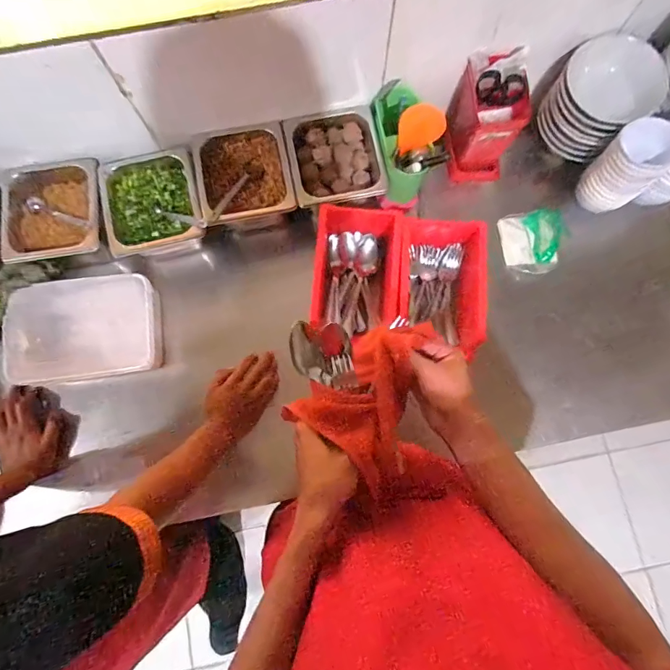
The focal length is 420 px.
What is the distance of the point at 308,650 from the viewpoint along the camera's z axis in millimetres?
360

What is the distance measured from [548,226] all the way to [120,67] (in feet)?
2.377

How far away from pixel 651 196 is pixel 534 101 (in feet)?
0.906

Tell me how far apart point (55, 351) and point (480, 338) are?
2.278 feet

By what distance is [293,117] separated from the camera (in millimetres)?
735

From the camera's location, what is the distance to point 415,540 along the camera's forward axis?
0.411 metres

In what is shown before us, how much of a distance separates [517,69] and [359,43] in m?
0.263

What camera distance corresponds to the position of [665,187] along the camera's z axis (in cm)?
71.4

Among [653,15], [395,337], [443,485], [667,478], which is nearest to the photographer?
[443,485]

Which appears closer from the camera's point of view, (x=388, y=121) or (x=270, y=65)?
(x=270, y=65)

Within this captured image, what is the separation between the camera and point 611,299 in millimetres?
845

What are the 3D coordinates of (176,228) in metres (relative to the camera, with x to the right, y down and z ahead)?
(-0.284, -0.191, 0.741)

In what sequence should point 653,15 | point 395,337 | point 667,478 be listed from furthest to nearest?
point 667,478 > point 653,15 > point 395,337

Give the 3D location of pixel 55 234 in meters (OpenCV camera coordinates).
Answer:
(-0.497, -0.179, 0.739)

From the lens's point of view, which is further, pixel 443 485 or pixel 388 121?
pixel 388 121

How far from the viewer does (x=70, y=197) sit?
0.744 m

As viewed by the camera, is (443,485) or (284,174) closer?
(443,485)

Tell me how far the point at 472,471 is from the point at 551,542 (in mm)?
99

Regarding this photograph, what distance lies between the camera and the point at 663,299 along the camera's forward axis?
809mm

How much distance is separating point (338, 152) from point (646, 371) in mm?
724

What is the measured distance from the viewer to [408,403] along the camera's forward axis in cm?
46.9

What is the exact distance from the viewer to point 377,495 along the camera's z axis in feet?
1.395

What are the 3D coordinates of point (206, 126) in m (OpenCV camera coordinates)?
(-0.220, -0.356, 0.710)
